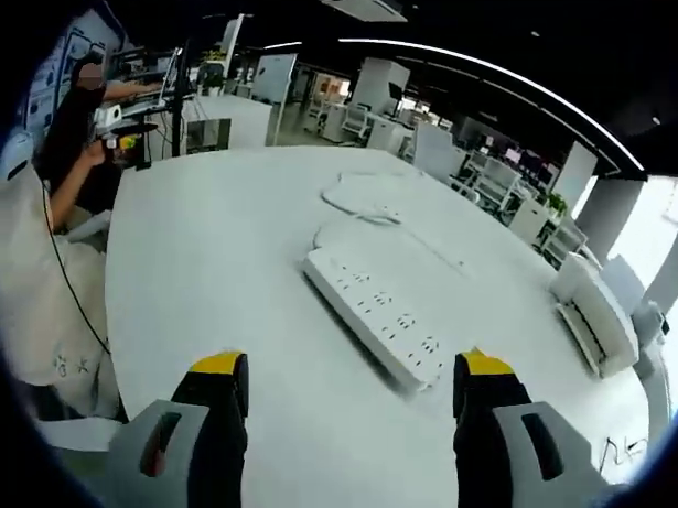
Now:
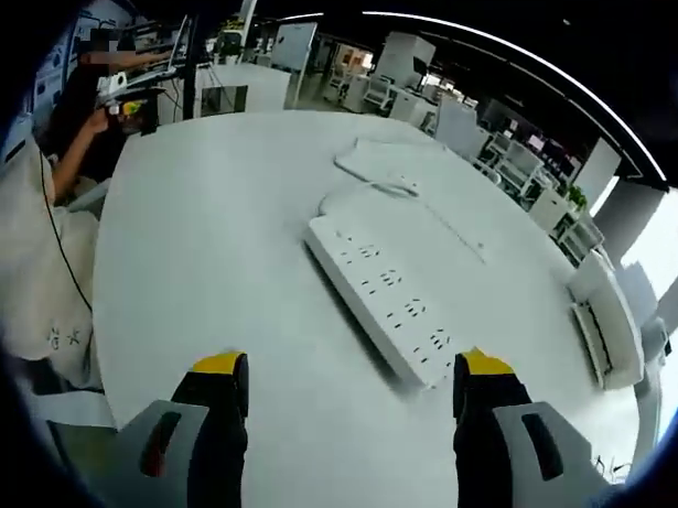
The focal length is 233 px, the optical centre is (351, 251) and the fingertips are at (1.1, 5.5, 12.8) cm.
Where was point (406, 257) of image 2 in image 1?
[394, 279]
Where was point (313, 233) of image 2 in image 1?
[312, 264]
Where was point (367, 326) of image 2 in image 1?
[365, 339]
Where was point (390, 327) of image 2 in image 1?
[386, 338]
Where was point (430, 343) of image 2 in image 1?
[422, 349]
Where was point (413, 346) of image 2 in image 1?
[407, 352]
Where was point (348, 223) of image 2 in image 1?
[341, 253]
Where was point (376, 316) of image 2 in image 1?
[373, 330]
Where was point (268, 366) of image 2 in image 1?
[271, 378]
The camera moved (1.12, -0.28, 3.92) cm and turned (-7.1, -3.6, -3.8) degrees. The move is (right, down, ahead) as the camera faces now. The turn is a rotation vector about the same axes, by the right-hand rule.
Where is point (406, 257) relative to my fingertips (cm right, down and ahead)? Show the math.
In image 1: (394, 279)
Lens distortion: small
Without the rotation = (394, 279) rotated by (7.1, 3.6, 3.8) degrees = (408, 253)
Parallax in y = 253 - 257 = -4 px, too small to triangulate
Depth by eye: about 33.0 cm
Right of the camera: about 8.0 cm
Down from the camera: about 0.8 cm
Offset = (right, down, depth) - fingertips = (8.0, 0.8, 33.0) - (1.1, 5.5, 12.8) = (6.9, -4.7, 20.2) cm
Between the fingers? no
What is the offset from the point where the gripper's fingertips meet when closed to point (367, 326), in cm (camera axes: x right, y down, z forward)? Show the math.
In image 1: (365, 339)
Lens distortion: too large to triangulate
Depth by eye: about 21.5 cm
Right of the camera: about 1.6 cm
Down from the camera: about 7.2 cm
Offset = (right, down, depth) - fingertips = (1.6, 7.2, 21.5) - (1.1, 5.5, 12.8) = (0.5, 1.7, 8.7) cm
Between the fingers? no
